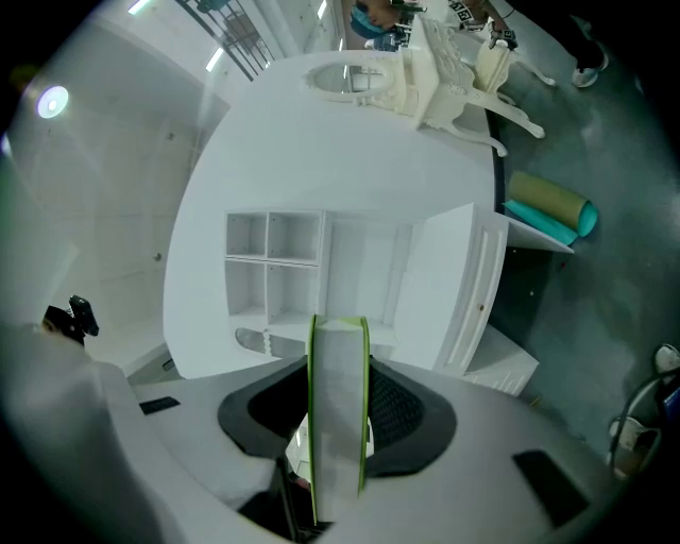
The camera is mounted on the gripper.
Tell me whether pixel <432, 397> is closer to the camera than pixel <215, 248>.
yes
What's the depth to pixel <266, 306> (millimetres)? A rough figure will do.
888
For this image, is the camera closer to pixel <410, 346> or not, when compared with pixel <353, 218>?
yes
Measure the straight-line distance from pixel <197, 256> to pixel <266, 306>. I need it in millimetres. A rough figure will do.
953
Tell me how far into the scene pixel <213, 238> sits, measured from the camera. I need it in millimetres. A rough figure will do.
1097
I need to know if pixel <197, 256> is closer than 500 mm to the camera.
no
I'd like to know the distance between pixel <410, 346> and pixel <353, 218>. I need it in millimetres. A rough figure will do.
761
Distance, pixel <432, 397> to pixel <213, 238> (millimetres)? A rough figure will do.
1542
